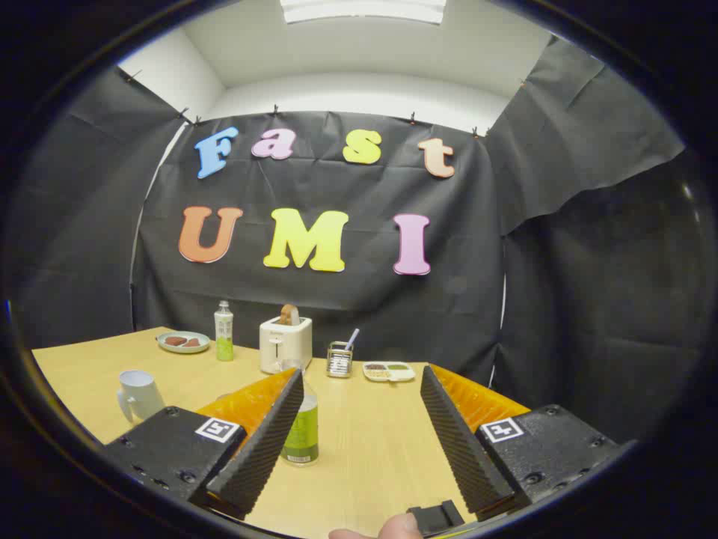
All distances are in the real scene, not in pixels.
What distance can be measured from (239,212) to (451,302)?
100.4cm

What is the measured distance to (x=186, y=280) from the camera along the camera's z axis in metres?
0.881

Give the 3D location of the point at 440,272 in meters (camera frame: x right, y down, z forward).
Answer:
(0.333, 0.015, 0.944)

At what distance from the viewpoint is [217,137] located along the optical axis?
3.205 feet

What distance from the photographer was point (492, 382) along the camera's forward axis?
0.839 meters

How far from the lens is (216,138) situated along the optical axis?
97.6 cm

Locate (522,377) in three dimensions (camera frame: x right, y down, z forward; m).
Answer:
(0.623, 0.473, 0.669)

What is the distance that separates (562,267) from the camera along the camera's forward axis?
0.574 metres

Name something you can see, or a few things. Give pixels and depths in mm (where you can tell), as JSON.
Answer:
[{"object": "bottle", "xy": [303, 427], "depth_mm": 226}, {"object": "cup", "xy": [138, 394]}]

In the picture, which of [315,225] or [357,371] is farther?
[315,225]

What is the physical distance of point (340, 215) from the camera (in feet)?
3.210

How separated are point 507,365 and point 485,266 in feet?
1.639

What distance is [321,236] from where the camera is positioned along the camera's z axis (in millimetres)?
962

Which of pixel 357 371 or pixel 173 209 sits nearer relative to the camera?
pixel 357 371

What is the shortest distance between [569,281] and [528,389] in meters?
0.479

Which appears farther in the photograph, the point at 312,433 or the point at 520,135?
the point at 520,135

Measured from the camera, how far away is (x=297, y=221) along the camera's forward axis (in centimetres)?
96.6

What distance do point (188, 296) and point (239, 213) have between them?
48.5cm
